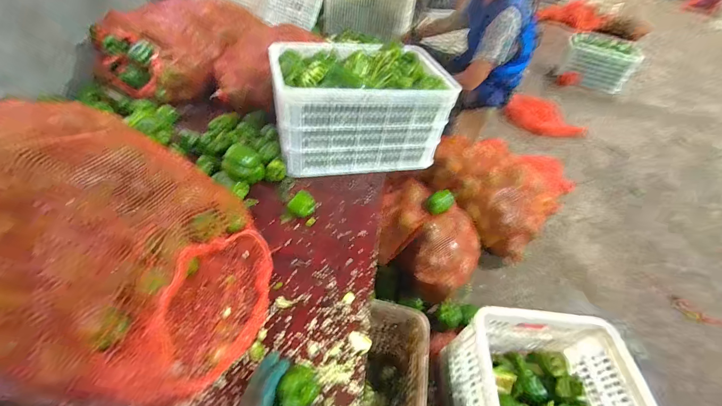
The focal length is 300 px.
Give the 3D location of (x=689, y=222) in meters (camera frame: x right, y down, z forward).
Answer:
(1.503, 0.089, 1.390)

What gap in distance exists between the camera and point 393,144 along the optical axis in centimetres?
94.4

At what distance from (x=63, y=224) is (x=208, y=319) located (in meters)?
0.297

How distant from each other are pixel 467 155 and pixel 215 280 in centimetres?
88.7

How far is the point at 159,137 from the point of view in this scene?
0.915 meters

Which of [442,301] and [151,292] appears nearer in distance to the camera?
[151,292]

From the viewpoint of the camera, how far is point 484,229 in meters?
1.100

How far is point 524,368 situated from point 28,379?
3.334 ft

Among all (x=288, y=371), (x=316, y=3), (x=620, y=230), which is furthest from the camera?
(x=316, y=3)

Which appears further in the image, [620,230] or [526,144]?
[526,144]

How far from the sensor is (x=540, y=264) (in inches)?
47.49

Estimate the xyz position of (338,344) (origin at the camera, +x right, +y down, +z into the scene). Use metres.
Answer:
(-0.044, 0.274, 0.588)

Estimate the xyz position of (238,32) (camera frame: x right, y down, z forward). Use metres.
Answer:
(-0.485, -0.676, 1.202)

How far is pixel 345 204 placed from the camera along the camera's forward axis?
34.47 inches

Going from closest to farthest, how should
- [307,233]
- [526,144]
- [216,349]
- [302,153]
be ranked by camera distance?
[216,349] < [307,233] < [302,153] < [526,144]

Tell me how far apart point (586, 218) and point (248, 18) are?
65.11 inches

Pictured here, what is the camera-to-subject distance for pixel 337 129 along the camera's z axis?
0.853 metres

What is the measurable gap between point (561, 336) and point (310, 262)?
26.04 inches

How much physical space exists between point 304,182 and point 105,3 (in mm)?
1178

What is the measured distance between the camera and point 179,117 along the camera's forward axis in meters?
1.041

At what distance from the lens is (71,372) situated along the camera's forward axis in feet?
1.608

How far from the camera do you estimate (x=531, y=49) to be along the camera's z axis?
1.270 metres
